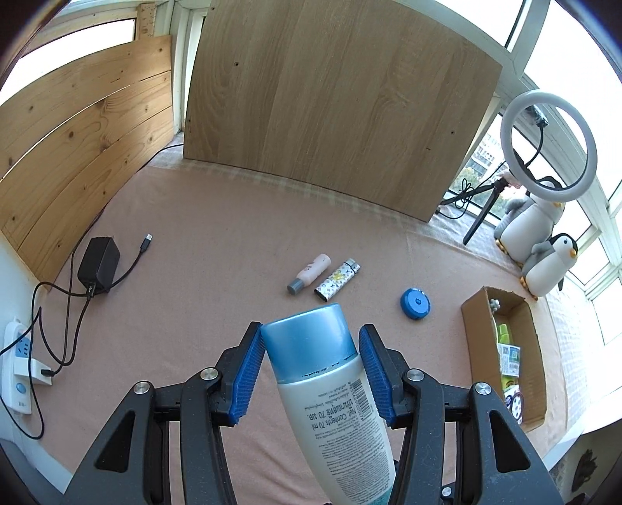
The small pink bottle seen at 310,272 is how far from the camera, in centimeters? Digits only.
31.0
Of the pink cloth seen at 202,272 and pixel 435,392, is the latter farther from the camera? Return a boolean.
False
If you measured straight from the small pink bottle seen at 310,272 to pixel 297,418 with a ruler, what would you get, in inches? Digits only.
8.9
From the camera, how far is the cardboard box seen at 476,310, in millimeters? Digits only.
326
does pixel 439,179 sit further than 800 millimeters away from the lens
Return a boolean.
False
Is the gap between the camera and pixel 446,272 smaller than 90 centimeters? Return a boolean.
True
